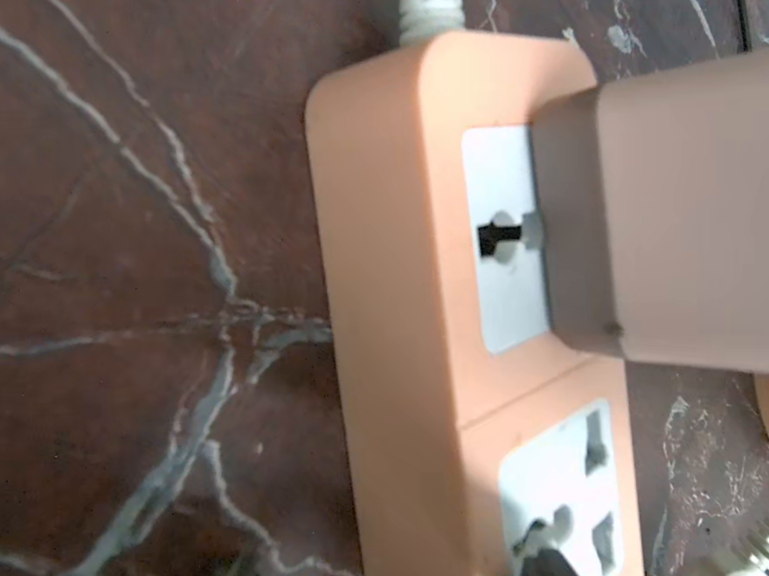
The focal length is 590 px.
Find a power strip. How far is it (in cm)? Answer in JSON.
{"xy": [486, 420], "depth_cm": 9.2}
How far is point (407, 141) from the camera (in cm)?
8.7
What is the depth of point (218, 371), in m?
0.097
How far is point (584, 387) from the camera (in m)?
0.110
